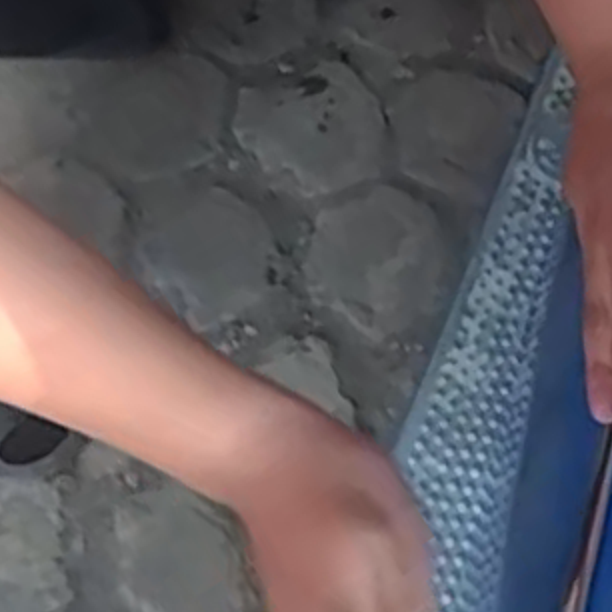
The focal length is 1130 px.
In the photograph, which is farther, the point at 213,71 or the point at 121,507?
the point at 213,71

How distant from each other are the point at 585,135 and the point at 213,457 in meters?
0.228

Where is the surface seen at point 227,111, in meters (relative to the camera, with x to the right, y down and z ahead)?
(-0.099, -0.244, 1.405)

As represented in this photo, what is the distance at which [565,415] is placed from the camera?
106.2cm

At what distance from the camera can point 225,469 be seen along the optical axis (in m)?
0.442

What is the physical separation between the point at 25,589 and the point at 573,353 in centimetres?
62.2

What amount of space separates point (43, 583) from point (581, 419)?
23.20 inches

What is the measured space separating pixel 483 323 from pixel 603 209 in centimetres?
62.7

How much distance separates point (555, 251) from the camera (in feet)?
3.672

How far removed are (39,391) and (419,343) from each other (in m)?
0.900

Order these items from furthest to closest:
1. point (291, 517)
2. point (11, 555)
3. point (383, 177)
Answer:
point (383, 177), point (11, 555), point (291, 517)

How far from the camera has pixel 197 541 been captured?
124.4 centimetres

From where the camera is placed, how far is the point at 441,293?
52.09 inches

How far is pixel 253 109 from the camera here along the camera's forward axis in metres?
1.403

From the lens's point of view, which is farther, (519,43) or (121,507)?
(519,43)

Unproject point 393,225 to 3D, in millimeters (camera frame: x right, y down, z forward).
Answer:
(105, -98, 1355)

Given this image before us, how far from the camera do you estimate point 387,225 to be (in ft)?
4.454

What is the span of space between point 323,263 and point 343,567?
94.7 cm

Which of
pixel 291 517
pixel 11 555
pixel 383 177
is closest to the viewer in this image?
pixel 291 517

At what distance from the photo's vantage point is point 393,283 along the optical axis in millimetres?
1339

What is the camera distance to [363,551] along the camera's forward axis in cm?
42.0

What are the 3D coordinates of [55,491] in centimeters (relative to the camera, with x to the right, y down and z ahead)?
(-27.1, 19.9, 126.1)

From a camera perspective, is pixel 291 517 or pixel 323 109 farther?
pixel 323 109
